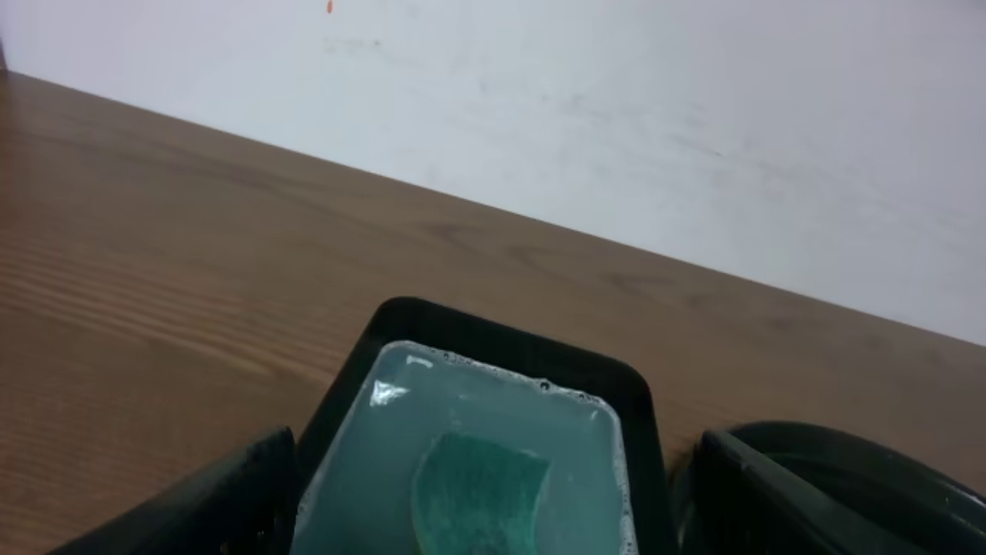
How much more must the gripper move forward for its fingers to be level with the green sponge at x=478, y=478? Round it.
Answer:
Roughly 11 cm
How far must the arm move sideways so the gripper is aligned with the green sponge at x=478, y=478? Round it.
Answer:
1 cm to the left
